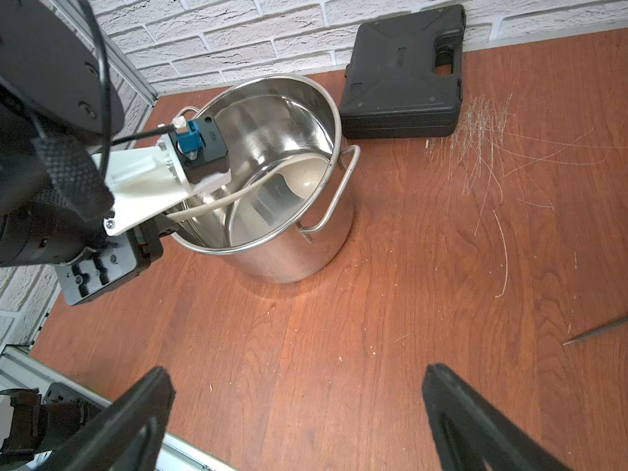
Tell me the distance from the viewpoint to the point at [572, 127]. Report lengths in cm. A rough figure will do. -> 41 cm
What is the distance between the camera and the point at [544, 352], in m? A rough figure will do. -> 0.32 m
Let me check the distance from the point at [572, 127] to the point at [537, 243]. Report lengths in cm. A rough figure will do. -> 18 cm
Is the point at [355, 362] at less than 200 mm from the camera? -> nope
